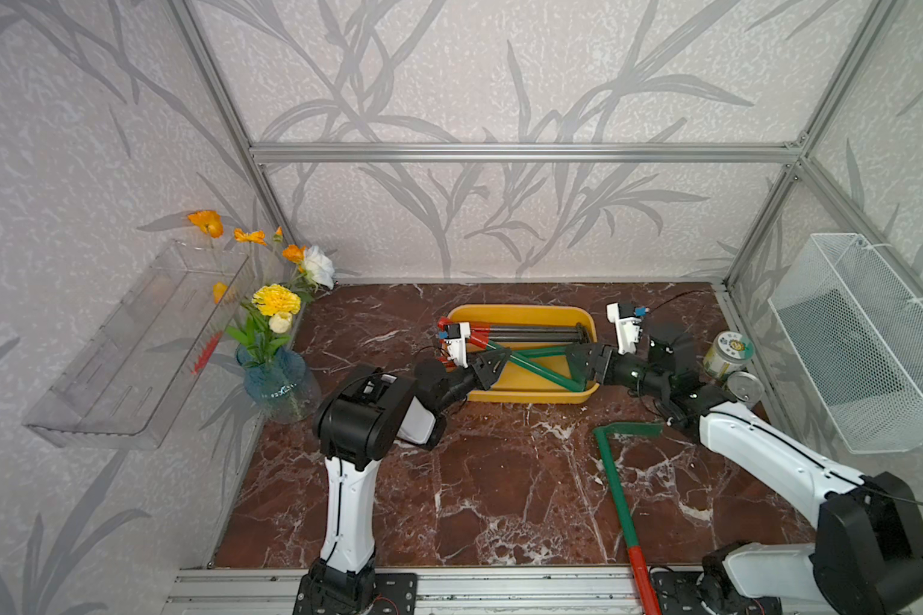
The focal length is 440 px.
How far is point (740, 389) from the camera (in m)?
0.95
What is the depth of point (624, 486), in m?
0.88
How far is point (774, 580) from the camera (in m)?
0.56
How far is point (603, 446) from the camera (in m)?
0.91
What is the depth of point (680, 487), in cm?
87.6
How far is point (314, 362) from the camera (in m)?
1.06
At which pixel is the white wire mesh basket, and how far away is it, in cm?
(903, 392), 60.7 cm
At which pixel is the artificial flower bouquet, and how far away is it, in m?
(278, 298), 0.772 m
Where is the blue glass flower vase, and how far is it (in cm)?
(280, 385), 88.4 cm
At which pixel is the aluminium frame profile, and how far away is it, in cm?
(263, 153), 95.0 cm
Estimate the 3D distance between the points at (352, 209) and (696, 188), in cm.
83.7
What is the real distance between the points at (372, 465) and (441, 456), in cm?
34.2
